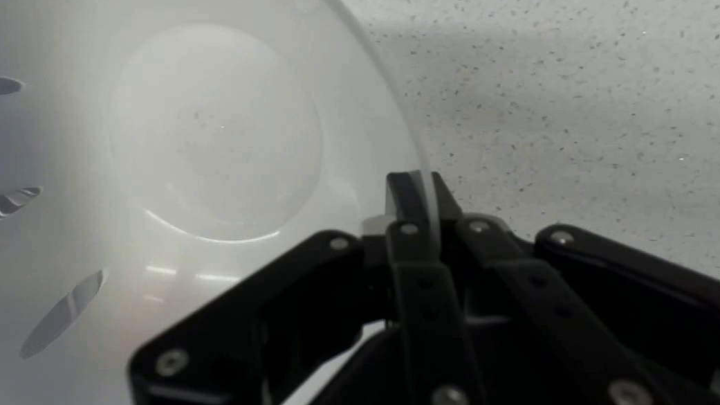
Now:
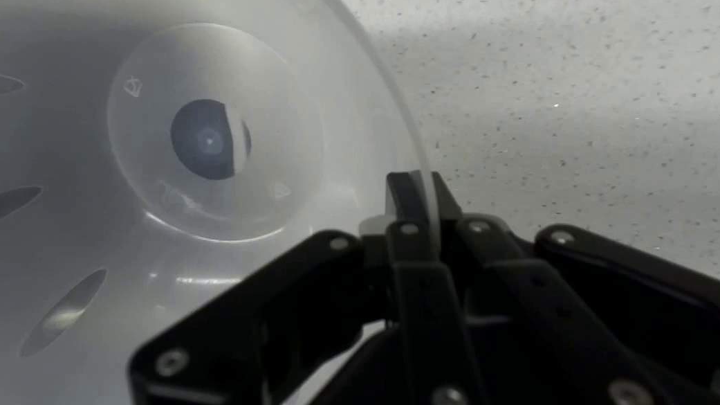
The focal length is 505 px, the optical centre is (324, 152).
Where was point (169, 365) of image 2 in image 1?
on the gripper
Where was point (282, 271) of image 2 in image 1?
on the gripper
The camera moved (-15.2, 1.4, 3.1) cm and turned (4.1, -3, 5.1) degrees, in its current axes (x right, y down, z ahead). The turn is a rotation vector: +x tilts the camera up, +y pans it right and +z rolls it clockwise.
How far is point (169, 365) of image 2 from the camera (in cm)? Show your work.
Match in image 1: it moves with the camera, so can't triangulate
Depth ≈ 8.4 cm
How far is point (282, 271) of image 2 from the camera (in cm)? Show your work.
Match in image 1: it moves with the camera, so can't triangulate
Depth ≈ 10.9 cm
